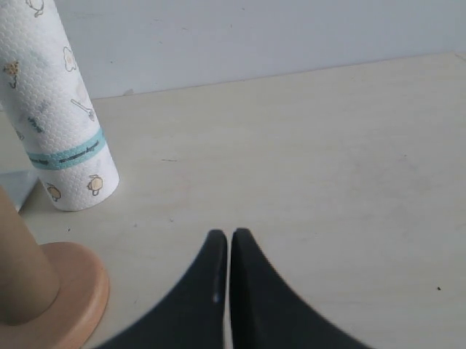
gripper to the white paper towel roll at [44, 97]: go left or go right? left
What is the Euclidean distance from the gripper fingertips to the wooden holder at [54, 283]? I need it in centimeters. 25.0 cm
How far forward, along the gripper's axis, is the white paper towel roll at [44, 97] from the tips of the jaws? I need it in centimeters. 25.5 cm
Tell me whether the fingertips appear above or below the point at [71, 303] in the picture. above
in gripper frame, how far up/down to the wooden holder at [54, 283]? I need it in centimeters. down: 13.4 cm
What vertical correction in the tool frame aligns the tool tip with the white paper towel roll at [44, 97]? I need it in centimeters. up: 0.5 cm
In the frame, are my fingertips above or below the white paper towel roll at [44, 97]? below
